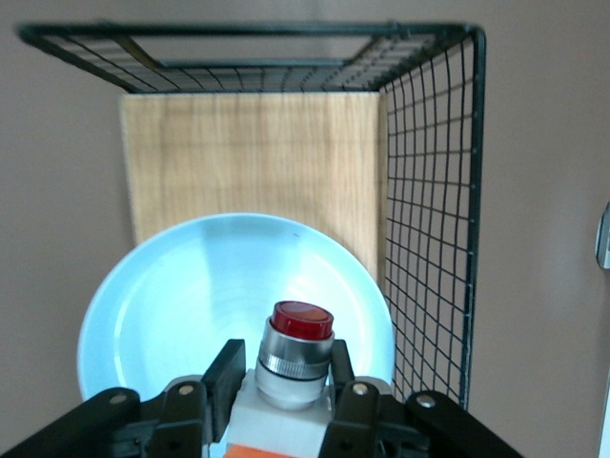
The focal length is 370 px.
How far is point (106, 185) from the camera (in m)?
0.36
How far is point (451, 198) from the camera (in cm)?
40.2
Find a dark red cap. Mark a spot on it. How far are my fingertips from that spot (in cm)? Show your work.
Where the fingertips would meet: pixel (284, 372), depth: about 16.4 cm
Dark red cap: pixel (301, 320), depth: about 13.3 cm
Forward = object depth - fingertip depth = 13.3 - 16.4 = -3.1 cm
Right of the fingertips: about 0.8 cm
Down from the fingertips: about -3.1 cm
Total distance = sqrt(forward^2 + right^2 + down^2) = sqrt((-3.1)^2 + 0.8^2 + (-3.1)^2) = 4.5 cm
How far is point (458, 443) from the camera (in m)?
0.09
